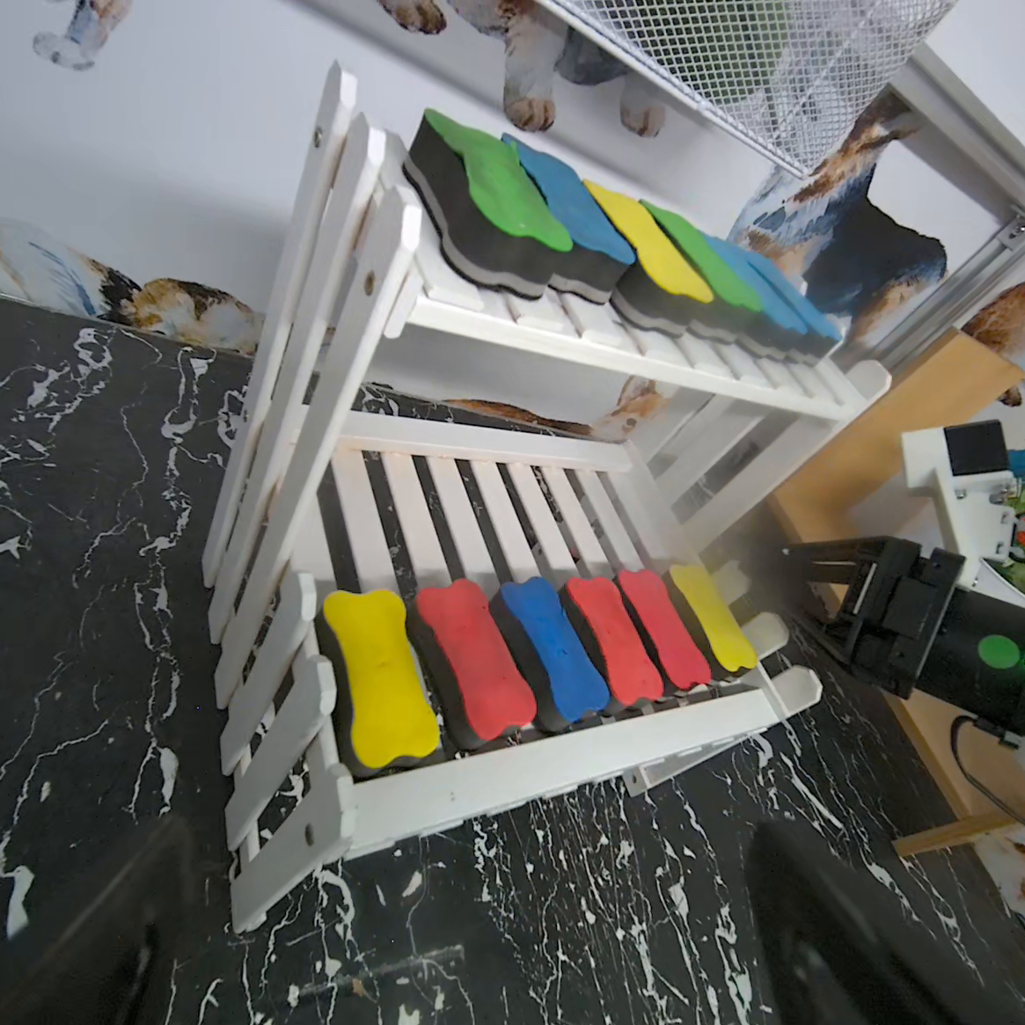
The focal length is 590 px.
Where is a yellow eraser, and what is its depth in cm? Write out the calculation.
Location: (390, 728)
Endpoints: (351, 593), (397, 761)
Apparent span = √((397 - 351)² + (761 - 593)²) = 174 px
Real span ≈ 6.9 cm
Depth = focal length · real span / apparent span = 590 · 6.9 / 174 = 23.4 cm
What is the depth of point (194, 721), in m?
0.338
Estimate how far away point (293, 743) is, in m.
0.232
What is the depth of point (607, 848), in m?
0.408
